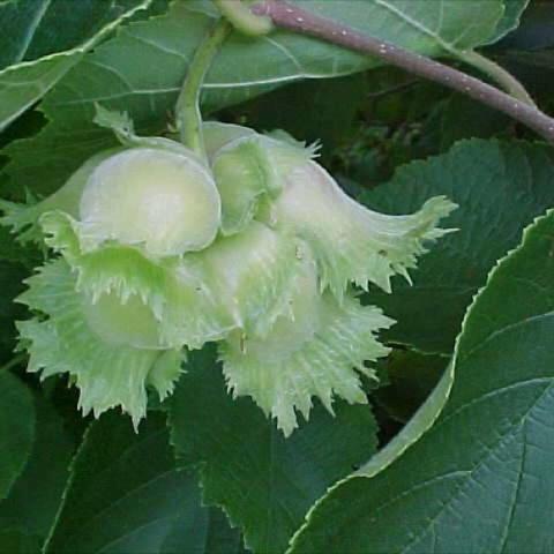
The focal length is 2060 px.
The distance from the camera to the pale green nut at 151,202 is 0.244 m.
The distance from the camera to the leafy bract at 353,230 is 0.255 m.
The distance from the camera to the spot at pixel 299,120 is 0.363 m.
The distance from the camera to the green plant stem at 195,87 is 0.263 m.
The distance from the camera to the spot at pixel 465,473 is 0.273 m.
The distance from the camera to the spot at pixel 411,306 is 0.308 m.
